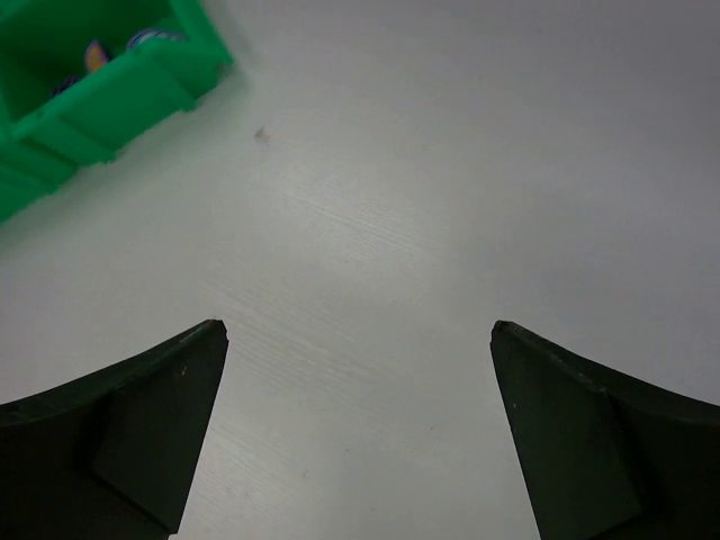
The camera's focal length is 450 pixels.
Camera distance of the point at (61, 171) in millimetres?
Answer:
Around 395 mm.
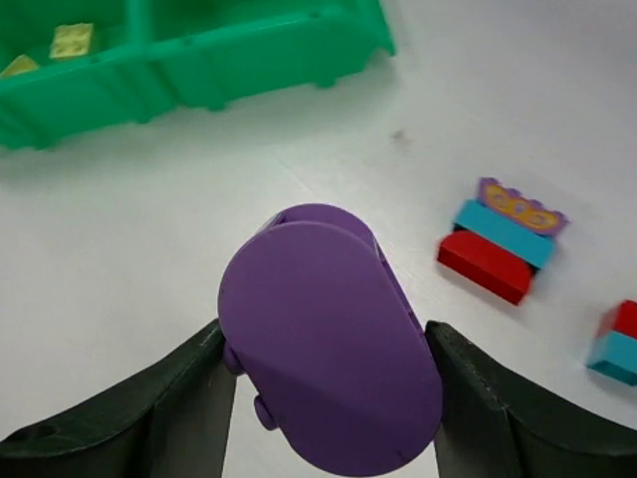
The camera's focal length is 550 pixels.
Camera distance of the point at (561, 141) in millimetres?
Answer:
Around 400 mm.
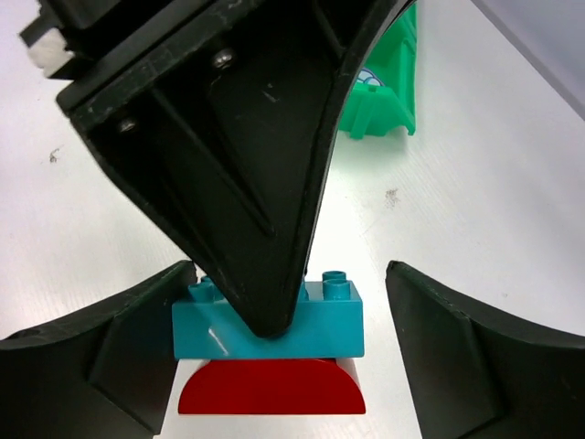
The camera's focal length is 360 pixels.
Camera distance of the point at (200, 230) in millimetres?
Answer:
Around 102 mm.
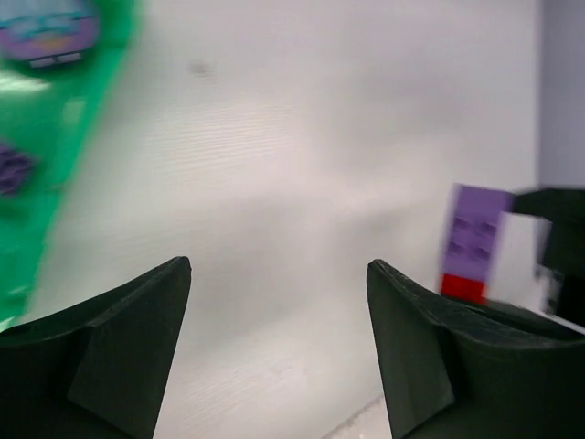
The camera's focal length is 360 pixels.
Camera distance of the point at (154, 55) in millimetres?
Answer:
Around 276 mm.
